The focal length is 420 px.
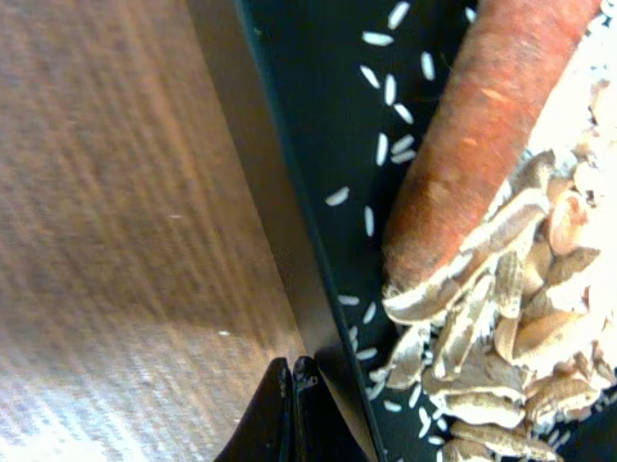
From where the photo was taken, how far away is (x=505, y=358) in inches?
5.09

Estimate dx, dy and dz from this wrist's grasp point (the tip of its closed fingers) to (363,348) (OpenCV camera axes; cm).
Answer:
(1.8, -0.2, 1.8)

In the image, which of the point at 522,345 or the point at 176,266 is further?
the point at 522,345

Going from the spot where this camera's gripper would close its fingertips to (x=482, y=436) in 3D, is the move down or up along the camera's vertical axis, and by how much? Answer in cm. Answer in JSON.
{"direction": "down", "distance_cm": 3.3}

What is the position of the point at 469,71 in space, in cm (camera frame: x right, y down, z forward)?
(3.6, -3.6, 9.4)

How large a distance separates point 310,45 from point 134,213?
2.01 inches

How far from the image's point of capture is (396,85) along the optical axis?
10.1cm

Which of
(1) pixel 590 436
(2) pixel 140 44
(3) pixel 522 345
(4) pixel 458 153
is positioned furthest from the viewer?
(1) pixel 590 436

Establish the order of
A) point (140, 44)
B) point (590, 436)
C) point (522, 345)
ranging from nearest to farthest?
point (140, 44) < point (522, 345) < point (590, 436)

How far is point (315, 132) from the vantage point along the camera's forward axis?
9.5 centimetres

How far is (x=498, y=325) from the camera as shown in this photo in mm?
128

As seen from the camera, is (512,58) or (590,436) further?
(590,436)

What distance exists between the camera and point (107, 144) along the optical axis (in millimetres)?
76

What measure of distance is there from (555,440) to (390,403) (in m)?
0.09

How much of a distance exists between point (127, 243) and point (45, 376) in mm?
32

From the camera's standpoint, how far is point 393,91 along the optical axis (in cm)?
10.1

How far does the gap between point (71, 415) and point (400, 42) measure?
0.11 metres

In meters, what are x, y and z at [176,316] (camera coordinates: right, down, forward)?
(-0.029, 0.019, 0.092)

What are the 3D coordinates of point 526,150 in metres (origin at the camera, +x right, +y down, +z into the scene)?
(0.061, -0.022, 0.118)

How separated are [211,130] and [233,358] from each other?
0.05 m

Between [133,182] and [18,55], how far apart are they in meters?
0.03

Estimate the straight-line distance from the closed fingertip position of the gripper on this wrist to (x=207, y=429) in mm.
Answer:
26

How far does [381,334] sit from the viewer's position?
11.5 centimetres

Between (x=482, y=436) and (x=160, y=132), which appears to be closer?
(x=160, y=132)

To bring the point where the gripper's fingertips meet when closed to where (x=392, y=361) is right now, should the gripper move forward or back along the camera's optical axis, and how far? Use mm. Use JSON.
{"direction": "forward", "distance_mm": 21}

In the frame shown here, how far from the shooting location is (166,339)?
92mm

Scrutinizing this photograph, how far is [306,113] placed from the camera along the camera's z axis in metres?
0.09
